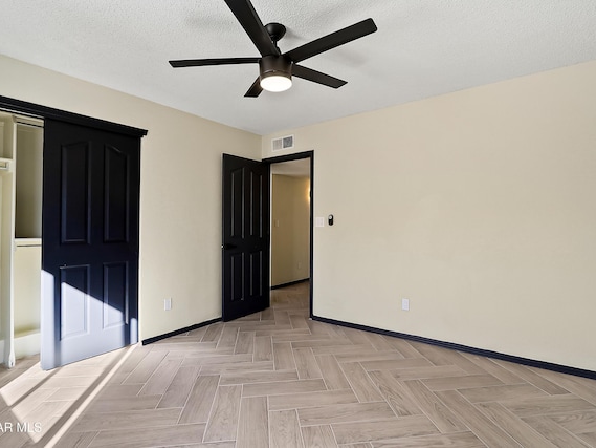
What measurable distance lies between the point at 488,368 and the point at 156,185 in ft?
11.8

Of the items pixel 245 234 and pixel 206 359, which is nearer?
pixel 206 359

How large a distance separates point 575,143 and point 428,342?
218 centimetres

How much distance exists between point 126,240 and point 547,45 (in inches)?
153

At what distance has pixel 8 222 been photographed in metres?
2.74

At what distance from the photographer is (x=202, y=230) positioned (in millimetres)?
3821

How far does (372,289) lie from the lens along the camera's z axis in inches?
141

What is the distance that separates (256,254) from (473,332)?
9.02 feet

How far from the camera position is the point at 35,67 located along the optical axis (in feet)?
8.51

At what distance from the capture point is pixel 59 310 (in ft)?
8.95

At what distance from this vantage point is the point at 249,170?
4279mm

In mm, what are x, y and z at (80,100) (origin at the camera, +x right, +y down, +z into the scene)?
(-1940, -1102, 2836)

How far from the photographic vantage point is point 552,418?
77.4 inches

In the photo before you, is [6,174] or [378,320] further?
[378,320]

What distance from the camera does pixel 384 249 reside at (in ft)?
11.4

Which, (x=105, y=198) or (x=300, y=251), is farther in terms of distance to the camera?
(x=300, y=251)

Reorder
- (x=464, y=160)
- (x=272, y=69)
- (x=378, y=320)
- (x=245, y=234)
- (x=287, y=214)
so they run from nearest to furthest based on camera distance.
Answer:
1. (x=272, y=69)
2. (x=464, y=160)
3. (x=378, y=320)
4. (x=245, y=234)
5. (x=287, y=214)

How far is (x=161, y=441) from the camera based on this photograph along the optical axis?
1.80 meters

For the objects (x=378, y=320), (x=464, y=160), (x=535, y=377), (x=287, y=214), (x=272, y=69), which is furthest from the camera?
(x=287, y=214)

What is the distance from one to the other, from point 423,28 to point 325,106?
58.3 inches

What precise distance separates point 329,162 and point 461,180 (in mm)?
1541

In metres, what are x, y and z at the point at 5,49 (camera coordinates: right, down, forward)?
(-2.16, -1.29, 2.37)

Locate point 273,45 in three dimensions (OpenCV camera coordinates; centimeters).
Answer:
(-14, -103, 182)
